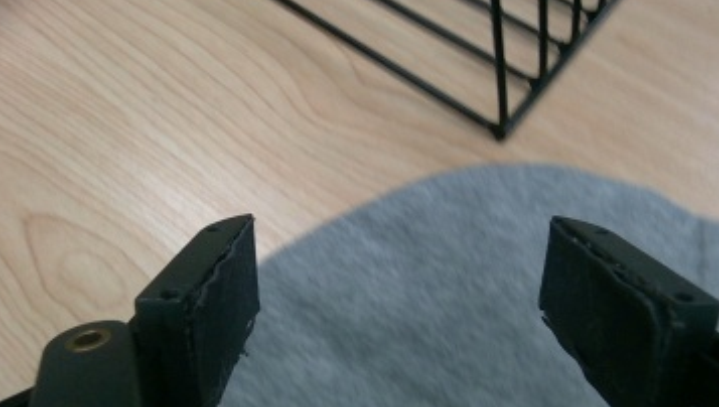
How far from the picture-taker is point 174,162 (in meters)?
0.15

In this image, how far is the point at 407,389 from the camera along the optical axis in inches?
4.72

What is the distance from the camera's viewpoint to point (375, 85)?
180 mm

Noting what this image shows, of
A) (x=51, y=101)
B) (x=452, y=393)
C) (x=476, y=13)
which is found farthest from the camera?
(x=476, y=13)

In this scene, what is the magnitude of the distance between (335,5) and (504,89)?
0.09 m

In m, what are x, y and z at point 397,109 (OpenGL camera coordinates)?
(0.015, 0.037, -0.174)

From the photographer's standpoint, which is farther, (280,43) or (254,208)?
(280,43)

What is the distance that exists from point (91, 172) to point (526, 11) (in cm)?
19.9

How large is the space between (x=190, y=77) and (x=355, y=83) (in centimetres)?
6.6

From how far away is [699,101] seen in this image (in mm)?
189

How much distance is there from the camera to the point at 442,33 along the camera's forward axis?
0.20 meters

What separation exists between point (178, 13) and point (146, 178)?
0.09m

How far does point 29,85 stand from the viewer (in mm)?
169

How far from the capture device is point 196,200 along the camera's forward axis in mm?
148

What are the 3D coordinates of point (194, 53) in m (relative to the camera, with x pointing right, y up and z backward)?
(-0.068, 0.062, -0.183)

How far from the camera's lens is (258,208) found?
14.9 centimetres

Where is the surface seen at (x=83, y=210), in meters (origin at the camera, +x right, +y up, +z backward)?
(-0.091, -0.002, -0.144)

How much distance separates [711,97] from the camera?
7.51 inches

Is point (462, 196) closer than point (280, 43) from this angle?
Yes

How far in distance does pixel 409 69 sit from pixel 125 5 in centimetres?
12.8

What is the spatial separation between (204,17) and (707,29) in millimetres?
240

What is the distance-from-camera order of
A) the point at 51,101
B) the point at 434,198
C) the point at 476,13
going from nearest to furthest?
the point at 434,198
the point at 51,101
the point at 476,13

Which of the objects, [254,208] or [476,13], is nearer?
[254,208]
